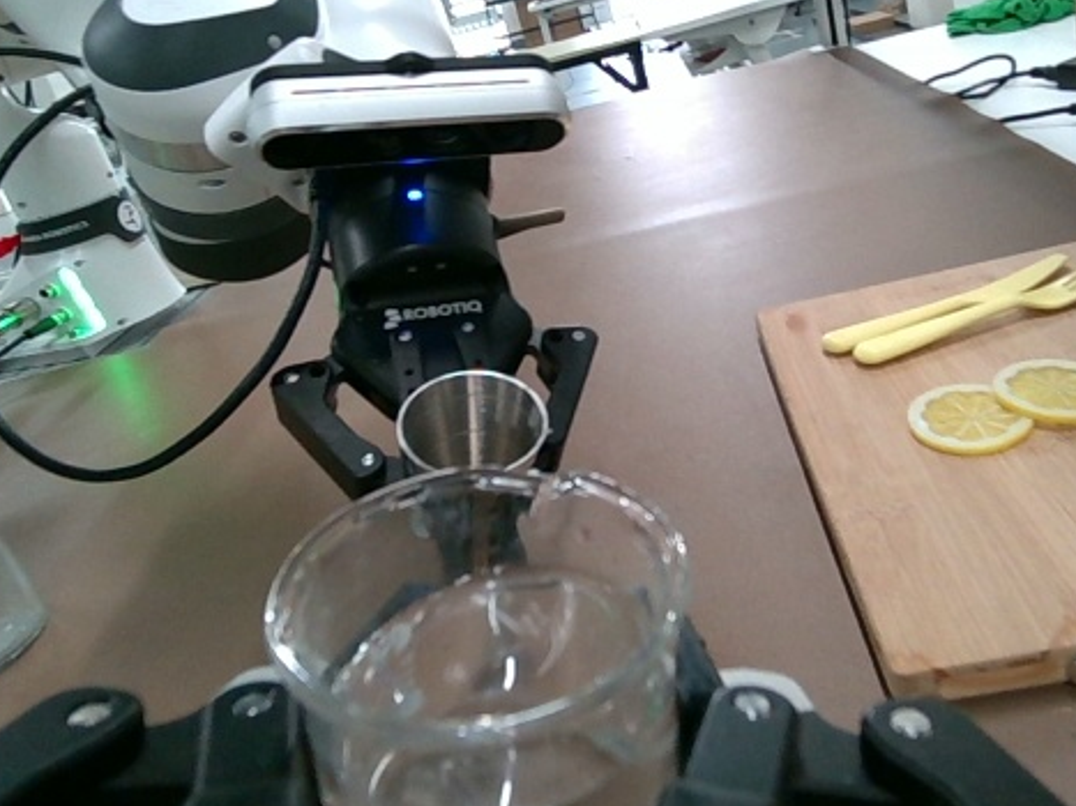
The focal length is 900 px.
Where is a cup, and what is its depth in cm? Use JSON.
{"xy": [471, 632], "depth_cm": 14.2}
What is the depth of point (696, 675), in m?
0.13
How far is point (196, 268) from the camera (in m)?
0.40
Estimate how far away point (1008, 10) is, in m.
1.35
